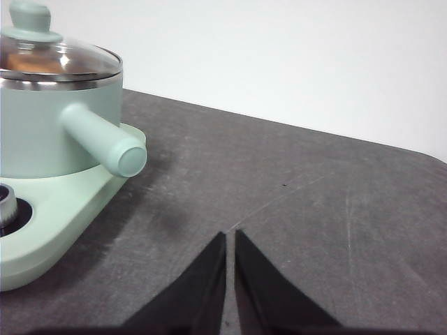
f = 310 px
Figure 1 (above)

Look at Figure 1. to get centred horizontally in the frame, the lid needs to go right.
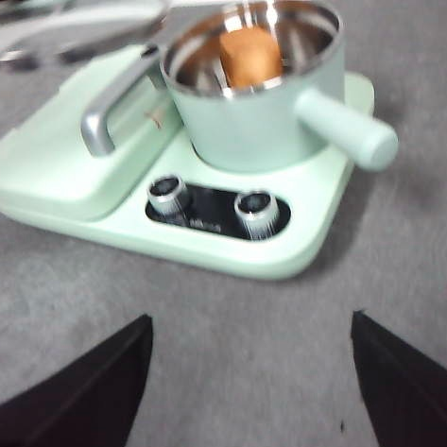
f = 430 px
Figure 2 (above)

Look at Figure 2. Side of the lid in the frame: left.
